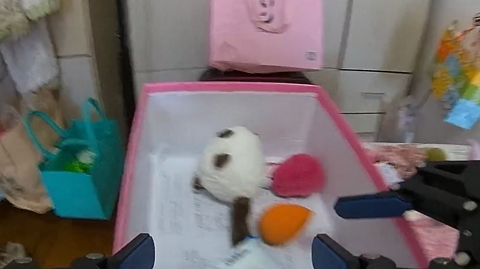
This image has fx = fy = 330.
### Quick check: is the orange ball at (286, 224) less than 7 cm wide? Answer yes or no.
yes

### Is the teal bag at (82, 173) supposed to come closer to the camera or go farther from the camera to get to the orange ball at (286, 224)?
closer

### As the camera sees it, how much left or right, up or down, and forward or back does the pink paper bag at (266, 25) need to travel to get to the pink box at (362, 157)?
1.9 cm right, 37.6 cm down, 56.6 cm back

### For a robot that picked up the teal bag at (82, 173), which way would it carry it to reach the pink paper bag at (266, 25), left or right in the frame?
right

